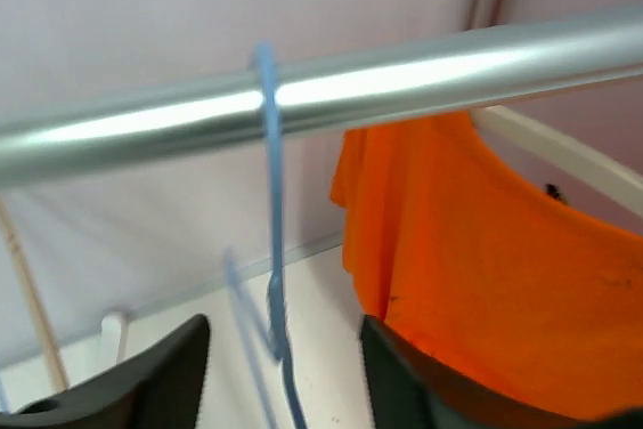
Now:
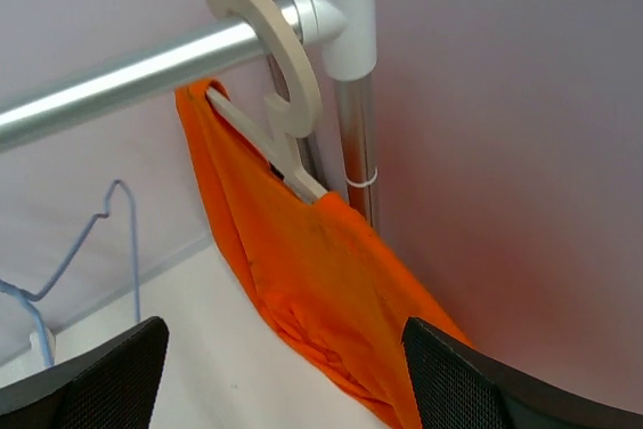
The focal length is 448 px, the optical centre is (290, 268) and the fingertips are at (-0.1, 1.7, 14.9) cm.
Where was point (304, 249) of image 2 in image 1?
[548, 306]
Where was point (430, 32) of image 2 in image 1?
out of view
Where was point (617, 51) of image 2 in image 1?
out of view
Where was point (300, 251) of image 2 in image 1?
[523, 304]
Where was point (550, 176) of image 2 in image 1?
out of view
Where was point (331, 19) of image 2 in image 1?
out of view
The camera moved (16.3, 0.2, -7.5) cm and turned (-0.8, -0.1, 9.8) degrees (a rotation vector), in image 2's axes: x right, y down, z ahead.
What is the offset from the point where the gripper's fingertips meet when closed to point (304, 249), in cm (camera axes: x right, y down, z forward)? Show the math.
Match in image 1: (548, 306)
Lens distortion: small
Without the rotation = (548, 306) rotated by (0.8, 0.1, -9.8) degrees = (551, 255)
Disparity in x = 551 − 304 = 247 px
Pixels from centre = 551 − 290 = 261 px
Depth = (focal length × move right − pixels from centre × move ahead) ÷ disparity = (448 × 16.3 − 261 × (-7.5)) ÷ 247 = (7302.4 − (-1957.5)) ÷ 247 = 9259.9 ÷ 247 = 37.5 cm
Right of the camera = (x − centre x) × depth ÷ focal length = (304 − 290) × 37.5 ÷ 448 = 1.2 cm
Down from the camera = (y − centre y) × depth ÷ focal length = (249 − 268) × 37.5 ÷ 448 = -1.6 cm
Offset = (right, down, depth) − fingertips = (1.2, -1.6, 37.5) − (-0.1, 1.7, 14.9) = (1.3, -3.3, 22.6) cm
Between the fingers? no
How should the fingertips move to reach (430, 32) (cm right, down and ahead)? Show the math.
Match in image 1: out of view, so can't triangulate
Depth ≈ 28.7 cm
Right of the camera ≈ 9.1 cm
Down from the camera ≈ -15.3 cm
Offset = (right, down, depth) − fingertips = (9.1, -15.3, 28.7) − (-0.1, 1.7, 14.9) = (9.2, -17.0, 13.8) cm
Between the fingers? no
